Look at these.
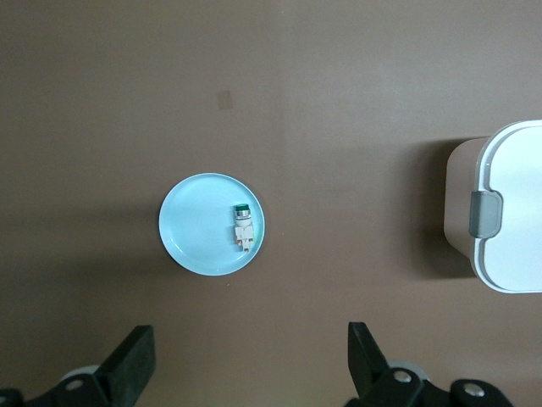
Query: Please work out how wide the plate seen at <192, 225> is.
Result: 187 millimetres
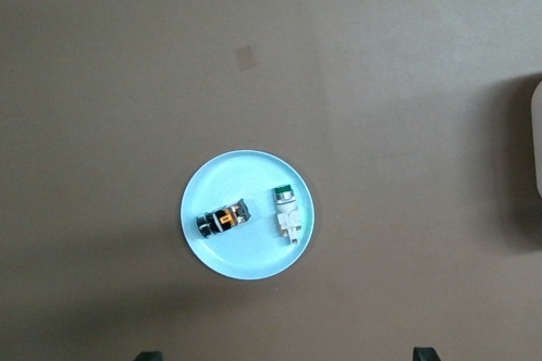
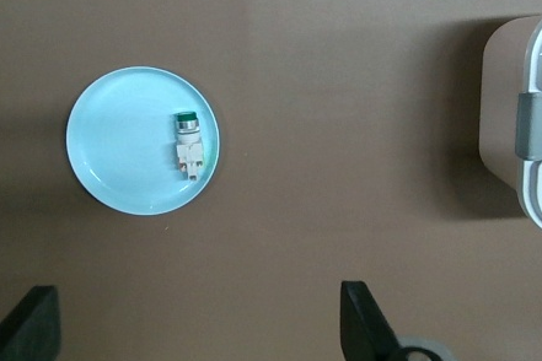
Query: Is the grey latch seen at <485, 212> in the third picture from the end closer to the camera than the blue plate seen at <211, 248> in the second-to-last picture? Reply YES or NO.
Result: YES
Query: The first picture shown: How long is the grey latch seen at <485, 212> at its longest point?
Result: 65 millimetres
